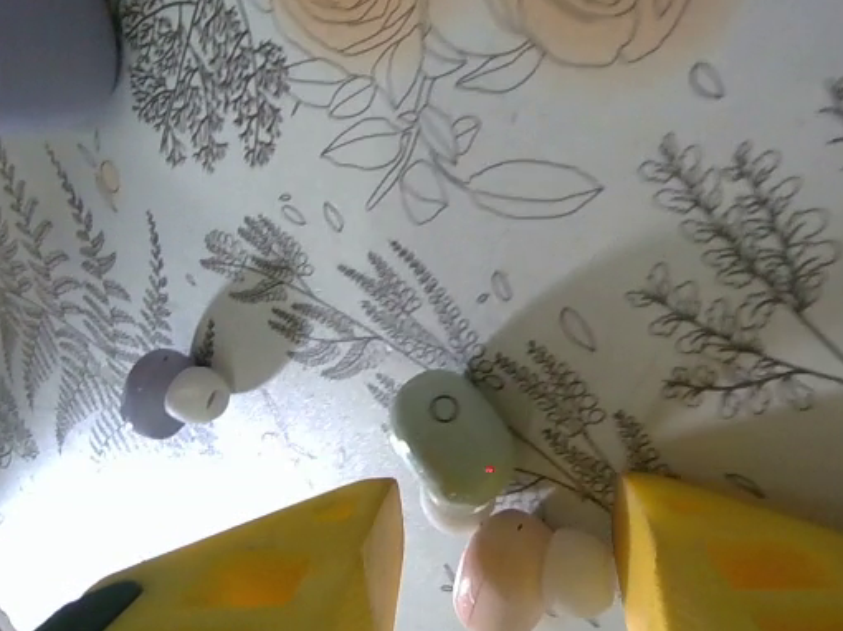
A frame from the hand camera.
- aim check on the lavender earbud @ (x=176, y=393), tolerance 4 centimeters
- no
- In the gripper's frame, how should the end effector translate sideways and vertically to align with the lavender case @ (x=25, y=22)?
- Move 8.6 centimeters left and 6.2 centimeters up.
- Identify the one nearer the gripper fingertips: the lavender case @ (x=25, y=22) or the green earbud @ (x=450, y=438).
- The nearer one: the green earbud.
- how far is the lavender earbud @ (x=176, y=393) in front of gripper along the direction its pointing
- About 4.0 centimeters along the axis.
